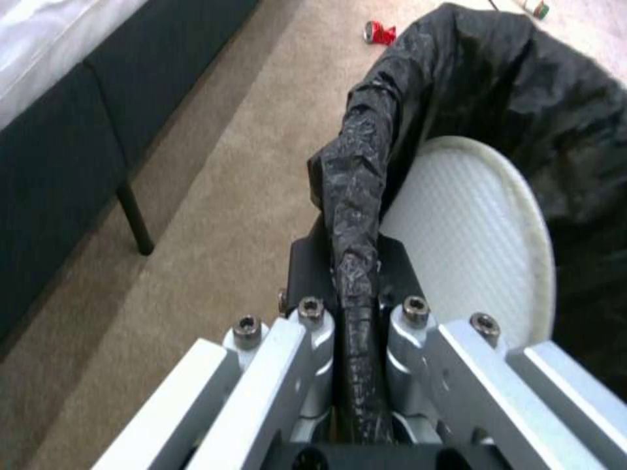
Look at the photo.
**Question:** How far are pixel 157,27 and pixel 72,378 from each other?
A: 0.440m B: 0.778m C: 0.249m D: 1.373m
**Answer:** A

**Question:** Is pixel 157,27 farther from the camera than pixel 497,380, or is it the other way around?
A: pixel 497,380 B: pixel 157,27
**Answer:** B

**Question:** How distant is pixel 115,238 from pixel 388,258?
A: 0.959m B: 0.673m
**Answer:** B

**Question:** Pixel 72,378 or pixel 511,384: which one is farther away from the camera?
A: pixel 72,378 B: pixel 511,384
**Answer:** A

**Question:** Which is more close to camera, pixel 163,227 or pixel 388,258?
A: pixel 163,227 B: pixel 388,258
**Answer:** B

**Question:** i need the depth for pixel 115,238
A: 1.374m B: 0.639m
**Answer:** B

